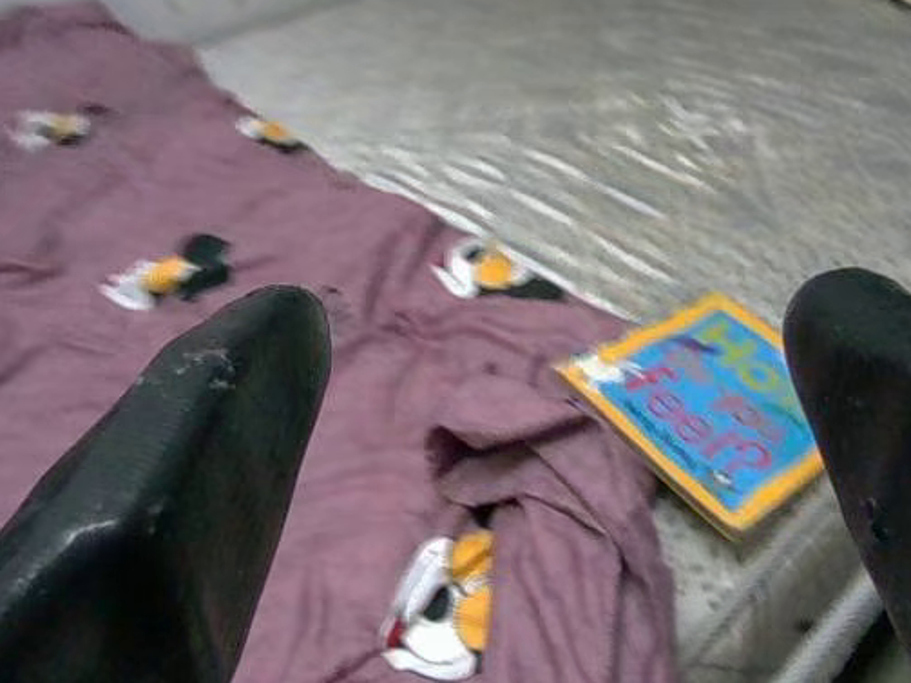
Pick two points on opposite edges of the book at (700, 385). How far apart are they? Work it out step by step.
True size ~ 16.0 cm
Endpoints: (644, 328), (801, 488)
Size in pixels = sqrt((801 - 644)**2 + (488 - 328)**2) = 224 px
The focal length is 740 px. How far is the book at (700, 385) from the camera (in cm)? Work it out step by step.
Depth = focal length * true size / size in pixels = 740 * 16.0 / 224 = 52.9 cm
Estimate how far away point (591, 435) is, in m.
0.41
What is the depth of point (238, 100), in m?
1.12
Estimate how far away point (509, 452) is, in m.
0.44
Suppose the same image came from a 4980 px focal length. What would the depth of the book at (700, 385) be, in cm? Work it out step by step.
Depth = focal length * true size / size in pixels = 4980 * 16.0 / 224 = 355.7 cm
